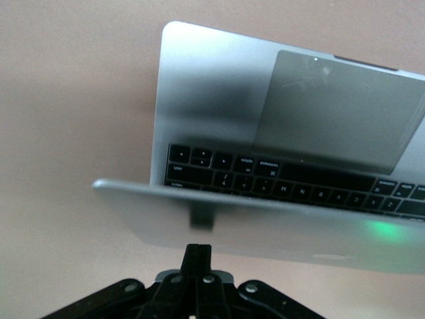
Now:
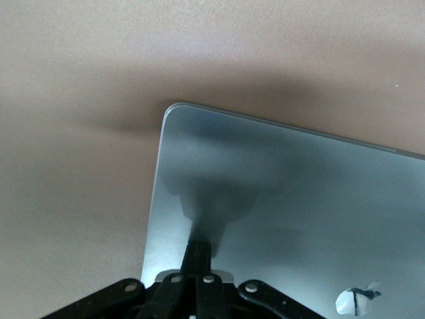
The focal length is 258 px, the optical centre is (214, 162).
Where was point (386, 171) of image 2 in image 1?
[328, 72]
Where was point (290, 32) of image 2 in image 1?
out of view
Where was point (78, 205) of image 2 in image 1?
[103, 109]
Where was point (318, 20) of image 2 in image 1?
out of view
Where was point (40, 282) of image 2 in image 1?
[76, 178]
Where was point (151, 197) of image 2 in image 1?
[155, 101]
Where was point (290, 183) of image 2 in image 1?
[257, 83]
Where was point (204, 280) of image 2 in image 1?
on the gripper
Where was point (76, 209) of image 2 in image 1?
[101, 113]
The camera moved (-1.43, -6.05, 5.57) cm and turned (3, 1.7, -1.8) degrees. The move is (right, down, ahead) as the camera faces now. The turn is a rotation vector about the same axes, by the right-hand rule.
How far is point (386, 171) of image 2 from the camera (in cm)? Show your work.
In image 1: (328, 72)
Lens distortion: small
Corrected for the turn = (328, 72) rotated by (-3, -1.7, 1.8) degrees = (320, 91)
Disparity in y = 91 - 171 = -80 px
Pixels from centre = 91 - 162 = -71 px
Depth = (focal length · move down - pixels from centre · move ahead) / disparity = (258 · (-6.05) - (-71) · 5.57) / (-80) = (-1560.9 - (-395.47)) / (-80) = -1165.43 / (-80) = 14.6 cm
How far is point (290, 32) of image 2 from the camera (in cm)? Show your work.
In image 1: out of view, so can't triangulate
Depth by eye ≈ 11.7 cm
